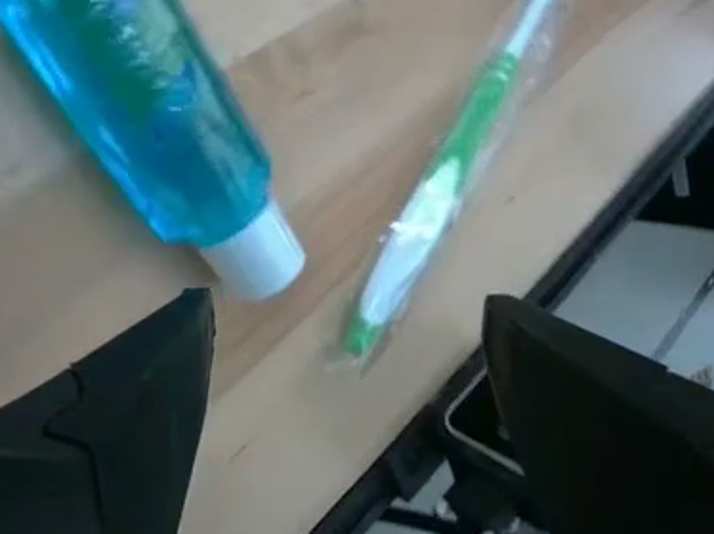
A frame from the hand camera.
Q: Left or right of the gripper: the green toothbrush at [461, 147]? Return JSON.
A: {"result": "right"}
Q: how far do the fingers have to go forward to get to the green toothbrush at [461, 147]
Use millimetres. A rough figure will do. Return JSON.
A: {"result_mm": 104}
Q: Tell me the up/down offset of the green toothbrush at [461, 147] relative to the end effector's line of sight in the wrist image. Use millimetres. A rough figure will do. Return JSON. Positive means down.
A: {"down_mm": -5}
